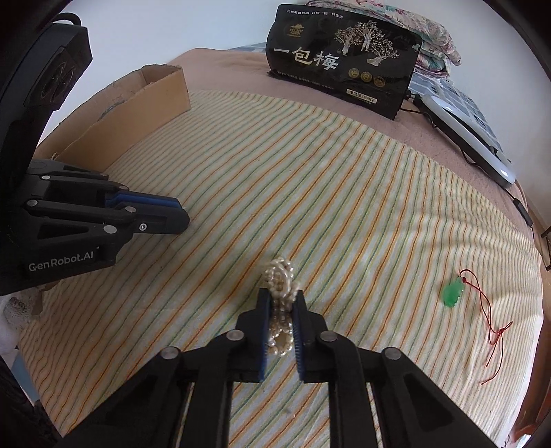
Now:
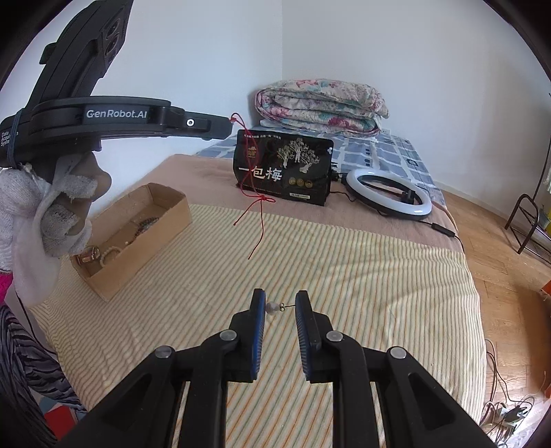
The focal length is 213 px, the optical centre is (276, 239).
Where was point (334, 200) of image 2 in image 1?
[407, 119]
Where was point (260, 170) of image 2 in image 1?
[306, 52]
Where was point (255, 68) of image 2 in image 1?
out of view
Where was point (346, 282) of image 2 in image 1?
[437, 249]
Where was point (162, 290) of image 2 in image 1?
hidden
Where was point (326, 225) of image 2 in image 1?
[402, 143]
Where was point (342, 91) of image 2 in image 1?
[411, 20]
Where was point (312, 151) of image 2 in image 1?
[389, 41]
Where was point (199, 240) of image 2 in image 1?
[190, 131]
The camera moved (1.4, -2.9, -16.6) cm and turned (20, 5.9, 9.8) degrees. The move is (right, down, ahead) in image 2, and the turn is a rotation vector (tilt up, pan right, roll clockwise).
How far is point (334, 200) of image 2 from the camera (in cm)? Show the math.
In image 1: (407, 119)
Lens distortion: too large to triangulate
Depth ≈ 49.2 cm
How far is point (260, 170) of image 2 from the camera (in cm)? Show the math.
In image 1: (306, 52)
Lens distortion: too large to triangulate
Depth ≈ 48.3 cm
